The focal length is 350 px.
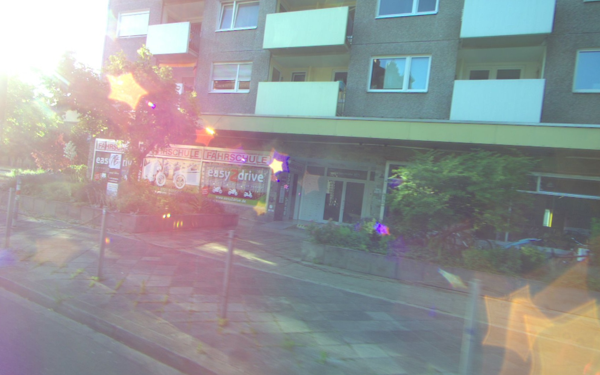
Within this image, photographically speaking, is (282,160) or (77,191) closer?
(77,191)

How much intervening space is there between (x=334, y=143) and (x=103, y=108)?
26.5ft

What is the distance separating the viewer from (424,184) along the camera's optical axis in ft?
21.4

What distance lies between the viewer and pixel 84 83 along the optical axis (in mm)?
11444

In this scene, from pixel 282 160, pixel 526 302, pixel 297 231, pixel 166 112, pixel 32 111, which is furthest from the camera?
pixel 32 111

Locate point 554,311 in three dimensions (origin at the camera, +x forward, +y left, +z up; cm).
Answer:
(546, -416, -194)

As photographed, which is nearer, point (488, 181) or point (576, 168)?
point (488, 181)

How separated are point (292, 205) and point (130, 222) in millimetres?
10278

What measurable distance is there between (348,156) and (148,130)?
23.8 feet

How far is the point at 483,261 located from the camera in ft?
20.1

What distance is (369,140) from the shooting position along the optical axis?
1229 cm

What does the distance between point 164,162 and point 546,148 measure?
15832 millimetres

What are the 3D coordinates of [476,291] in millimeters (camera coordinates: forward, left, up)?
(6007, -3142, -1782)

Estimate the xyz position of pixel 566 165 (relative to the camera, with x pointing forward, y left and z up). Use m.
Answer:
(10.62, -8.32, 0.67)

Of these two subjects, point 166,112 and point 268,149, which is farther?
point 268,149

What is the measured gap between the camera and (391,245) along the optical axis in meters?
7.05

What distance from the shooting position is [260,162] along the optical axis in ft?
49.8

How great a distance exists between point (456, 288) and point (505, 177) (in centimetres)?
222

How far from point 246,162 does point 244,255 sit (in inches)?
332

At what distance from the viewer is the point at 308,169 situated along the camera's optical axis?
1742cm

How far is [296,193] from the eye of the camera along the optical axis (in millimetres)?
17543

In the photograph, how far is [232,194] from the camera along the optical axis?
51.4 feet

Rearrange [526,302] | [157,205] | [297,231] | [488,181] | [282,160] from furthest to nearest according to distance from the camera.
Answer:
[282,160] → [297,231] → [157,205] → [488,181] → [526,302]
